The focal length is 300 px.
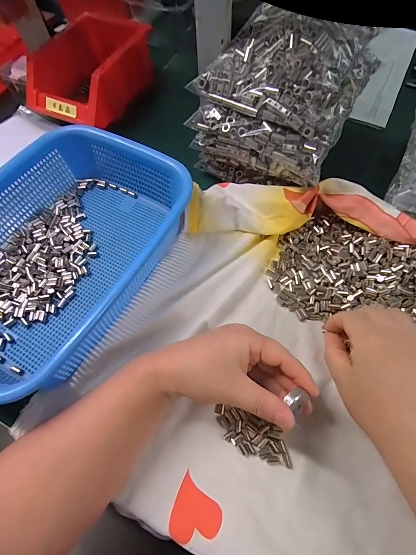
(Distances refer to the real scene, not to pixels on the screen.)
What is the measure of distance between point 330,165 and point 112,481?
0.480 m

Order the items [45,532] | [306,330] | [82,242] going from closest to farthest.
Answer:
1. [45,532]
2. [306,330]
3. [82,242]

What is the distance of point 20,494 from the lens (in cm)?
21.0

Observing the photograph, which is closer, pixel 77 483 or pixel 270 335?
pixel 77 483

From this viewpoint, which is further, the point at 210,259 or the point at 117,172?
the point at 117,172

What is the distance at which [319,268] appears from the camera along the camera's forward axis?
13.49 inches

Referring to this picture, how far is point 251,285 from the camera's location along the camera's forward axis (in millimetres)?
347

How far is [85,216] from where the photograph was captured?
0.385 metres

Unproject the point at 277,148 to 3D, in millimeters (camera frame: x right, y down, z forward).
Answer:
(73, -137, 320)

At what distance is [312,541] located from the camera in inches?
9.53

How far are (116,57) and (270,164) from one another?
27.7cm

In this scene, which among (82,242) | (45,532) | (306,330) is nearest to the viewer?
(45,532)

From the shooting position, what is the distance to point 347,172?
0.466 meters

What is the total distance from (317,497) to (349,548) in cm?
3.8

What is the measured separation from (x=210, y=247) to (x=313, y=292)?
0.433 ft

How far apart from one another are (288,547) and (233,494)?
5.4 cm

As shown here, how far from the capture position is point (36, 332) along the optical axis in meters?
0.318

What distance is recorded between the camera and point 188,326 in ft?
1.022

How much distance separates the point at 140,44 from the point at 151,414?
506 mm

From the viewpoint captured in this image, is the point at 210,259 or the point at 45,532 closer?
the point at 45,532

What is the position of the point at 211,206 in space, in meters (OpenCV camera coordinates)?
(0.004, -0.082, 0.351)

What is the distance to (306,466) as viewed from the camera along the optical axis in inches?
10.47

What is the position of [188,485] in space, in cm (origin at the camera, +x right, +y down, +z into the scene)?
(-1.7, 18.0, 26.1)
